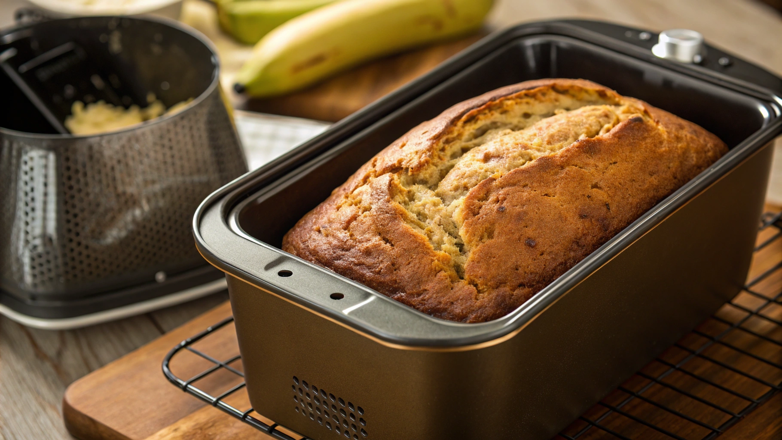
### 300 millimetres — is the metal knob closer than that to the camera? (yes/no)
No

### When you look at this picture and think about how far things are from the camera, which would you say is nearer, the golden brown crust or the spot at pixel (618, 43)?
The golden brown crust

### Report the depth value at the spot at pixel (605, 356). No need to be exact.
516 millimetres

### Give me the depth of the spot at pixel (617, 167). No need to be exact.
539 millimetres

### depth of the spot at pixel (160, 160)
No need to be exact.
610 millimetres

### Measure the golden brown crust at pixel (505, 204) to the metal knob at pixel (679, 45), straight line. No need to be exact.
152 millimetres

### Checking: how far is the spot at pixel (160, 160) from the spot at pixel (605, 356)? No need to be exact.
250 millimetres

